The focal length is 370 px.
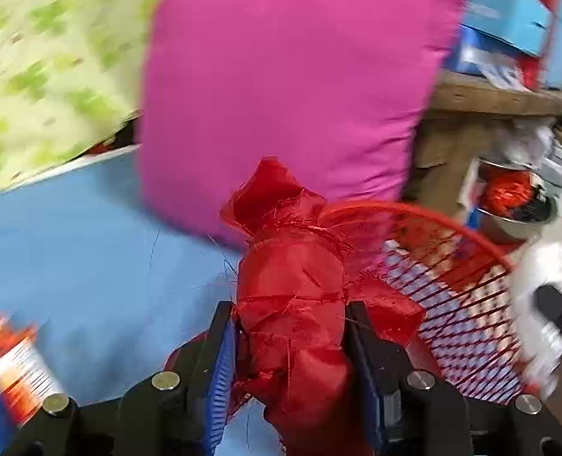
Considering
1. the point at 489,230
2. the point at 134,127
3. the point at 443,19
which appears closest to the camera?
the point at 443,19

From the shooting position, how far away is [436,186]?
0.593 metres

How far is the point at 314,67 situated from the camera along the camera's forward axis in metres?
0.320

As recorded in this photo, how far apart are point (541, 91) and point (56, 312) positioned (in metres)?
1.020

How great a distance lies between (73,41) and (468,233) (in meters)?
0.901

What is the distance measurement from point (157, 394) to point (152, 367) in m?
0.294

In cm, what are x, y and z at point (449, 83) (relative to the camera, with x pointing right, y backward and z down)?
(20.6, -39.0, -17.6)

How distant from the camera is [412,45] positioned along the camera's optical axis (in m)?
0.292

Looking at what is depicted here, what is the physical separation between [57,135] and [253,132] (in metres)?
0.590

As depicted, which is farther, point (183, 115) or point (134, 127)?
point (134, 127)

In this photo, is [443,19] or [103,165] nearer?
[443,19]

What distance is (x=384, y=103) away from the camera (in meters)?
0.318

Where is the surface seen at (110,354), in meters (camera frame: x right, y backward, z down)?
(-0.173, -0.330, 0.129)

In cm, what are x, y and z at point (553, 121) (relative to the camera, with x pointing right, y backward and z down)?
(99.5, -102.8, -38.4)

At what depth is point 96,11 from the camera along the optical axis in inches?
25.91

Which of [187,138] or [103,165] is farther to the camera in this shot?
[103,165]

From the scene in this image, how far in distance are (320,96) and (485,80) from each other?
1.140 feet

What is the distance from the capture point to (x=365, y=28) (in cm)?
29.6

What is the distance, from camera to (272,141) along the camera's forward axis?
0.355 metres

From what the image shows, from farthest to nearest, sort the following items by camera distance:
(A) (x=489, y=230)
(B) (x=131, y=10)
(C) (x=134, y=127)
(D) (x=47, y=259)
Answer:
(A) (x=489, y=230) > (C) (x=134, y=127) > (B) (x=131, y=10) > (D) (x=47, y=259)

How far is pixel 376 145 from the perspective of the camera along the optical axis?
13.18 inches

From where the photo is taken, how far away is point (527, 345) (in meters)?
0.140

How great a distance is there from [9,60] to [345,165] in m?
0.829
